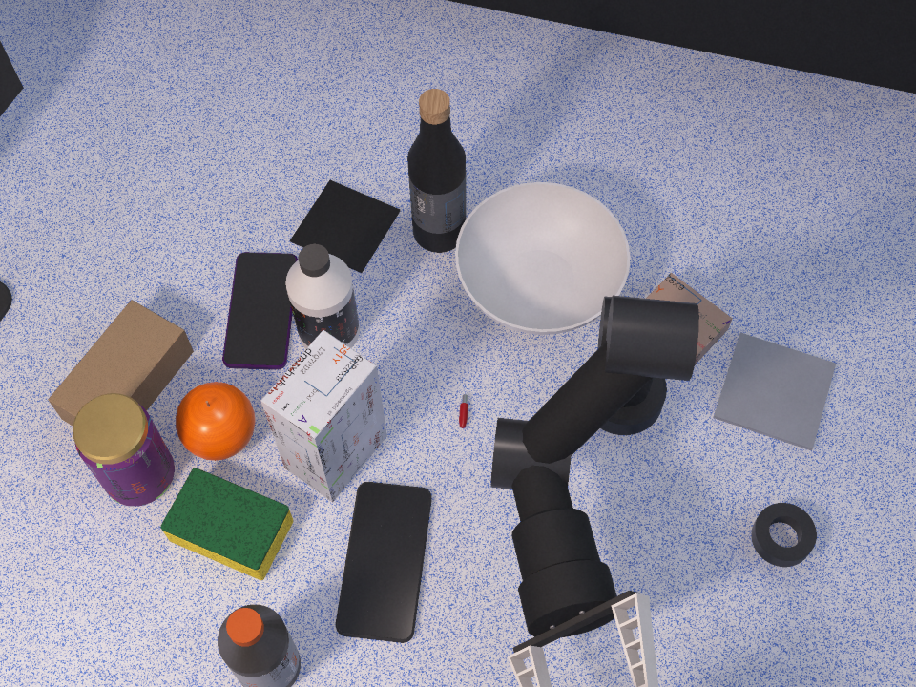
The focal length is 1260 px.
What's the z-distance of point 539,566 from the camera in metres? Just the number.
Answer:
1.09
What is the distance between the camera and the tile located at 346,224 in metres? Just the number.
Answer:
1.42
Give me the depth of point 723,652. Report lengths in metres. Just the number.
Answer:
1.20
What's the camera's distance to the phone located at 384,562 in metres? Just the number.
Answer:
1.23
Relative to the camera, is the sponge located at 227,523 farther off than point 260,86? Answer yes or no.
Answer:
No
Tell me how far into the scene the plug located at 464,411 sits, measured from the camera. Report lengths in metres. Just the number.
Answer:
1.31
